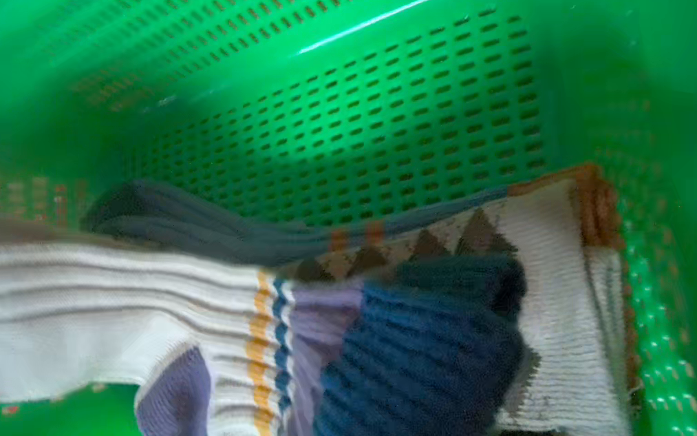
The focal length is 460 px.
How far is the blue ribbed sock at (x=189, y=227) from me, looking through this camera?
0.277 m

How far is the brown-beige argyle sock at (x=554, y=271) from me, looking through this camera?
0.148 m

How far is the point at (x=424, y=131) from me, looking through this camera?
0.220 m

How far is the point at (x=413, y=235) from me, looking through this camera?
0.198 m

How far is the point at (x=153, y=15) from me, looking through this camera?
0.242 m

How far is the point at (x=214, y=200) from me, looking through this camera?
0.288 m

